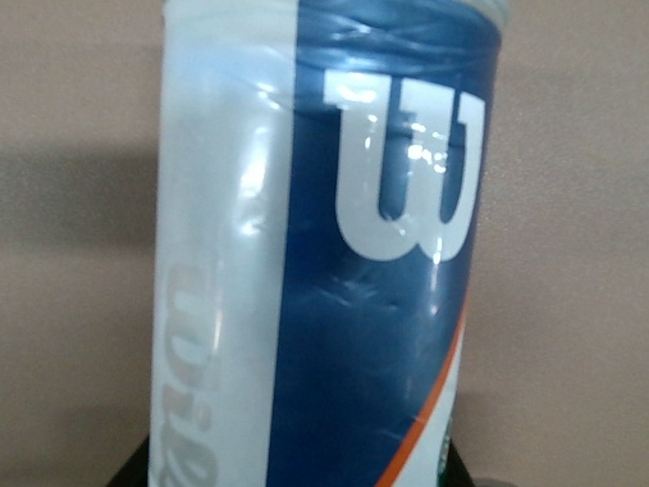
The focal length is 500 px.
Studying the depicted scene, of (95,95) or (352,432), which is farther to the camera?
(95,95)

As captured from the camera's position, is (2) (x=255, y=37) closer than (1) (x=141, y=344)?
Yes

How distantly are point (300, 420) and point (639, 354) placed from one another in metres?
0.126

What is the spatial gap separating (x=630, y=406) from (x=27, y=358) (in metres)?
0.195

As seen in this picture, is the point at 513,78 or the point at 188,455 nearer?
the point at 188,455

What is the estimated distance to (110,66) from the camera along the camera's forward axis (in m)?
0.144

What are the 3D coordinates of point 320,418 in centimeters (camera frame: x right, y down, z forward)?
(-0.1, 3.3, 9.3)

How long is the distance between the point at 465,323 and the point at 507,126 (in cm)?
6.2

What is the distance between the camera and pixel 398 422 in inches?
3.82

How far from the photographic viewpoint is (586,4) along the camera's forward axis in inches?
5.72

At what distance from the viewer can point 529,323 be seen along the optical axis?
0.156m

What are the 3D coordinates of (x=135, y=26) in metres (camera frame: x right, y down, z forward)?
(-0.054, -0.062, 0.143)

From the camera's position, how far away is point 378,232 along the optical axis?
0.298 feet

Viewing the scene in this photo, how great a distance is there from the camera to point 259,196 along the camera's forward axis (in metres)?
0.089

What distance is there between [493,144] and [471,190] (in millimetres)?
56

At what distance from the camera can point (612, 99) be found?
14.9cm

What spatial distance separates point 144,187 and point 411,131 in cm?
9.1

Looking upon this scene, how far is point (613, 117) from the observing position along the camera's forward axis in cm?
14.9

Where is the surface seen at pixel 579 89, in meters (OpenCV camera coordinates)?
(0.076, -0.046, 0.148)

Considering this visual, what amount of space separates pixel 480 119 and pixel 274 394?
0.067 metres

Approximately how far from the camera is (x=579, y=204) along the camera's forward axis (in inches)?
5.99
